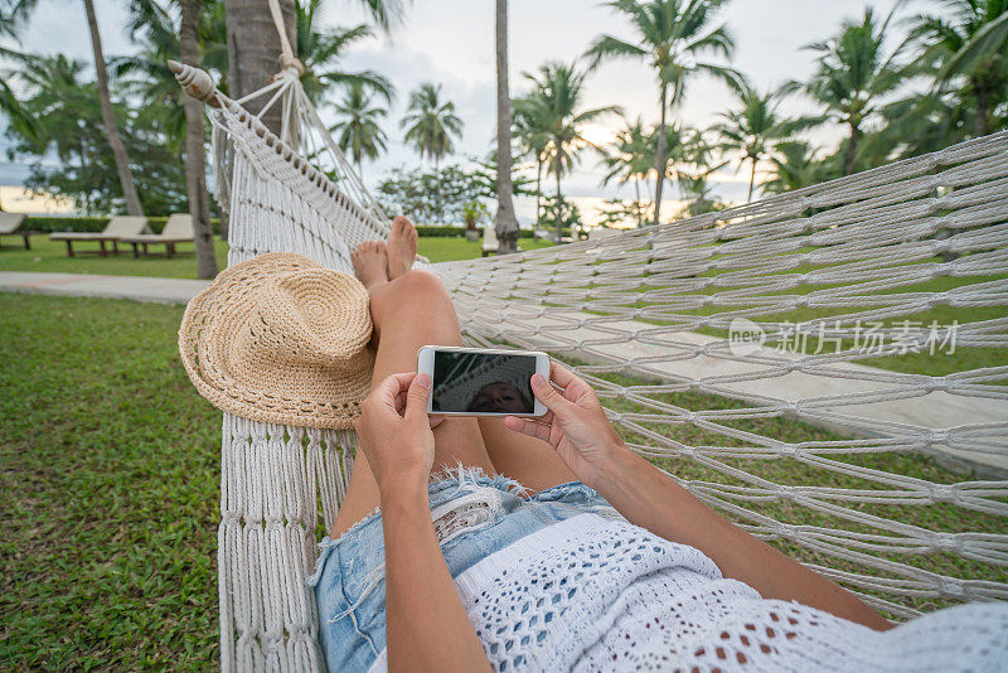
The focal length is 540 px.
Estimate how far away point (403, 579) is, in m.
0.438
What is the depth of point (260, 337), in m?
0.803
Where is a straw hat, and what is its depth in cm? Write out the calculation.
Pixel: (280, 343)
Opposite edges: (182, 320), (373, 363)
Span in the image = sqrt((373 - 182)^2 + (363 - 320)^2) = 196 px
Real span ≈ 29.8 cm
Depth = focal length * real span / span in the image = 540 * 29.8 / 196 = 82.1 cm
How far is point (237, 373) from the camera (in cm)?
79.3
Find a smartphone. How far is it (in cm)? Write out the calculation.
Pixel: (481, 381)
Opposite edges: (417, 371), (548, 379)
Span in the image = sqrt((548 - 417)^2 + (379 - 371)^2) = 131 px
Real span ≈ 14.7 cm
Depth = focal length * real span / span in the image = 540 * 14.7 / 131 = 60.6 cm
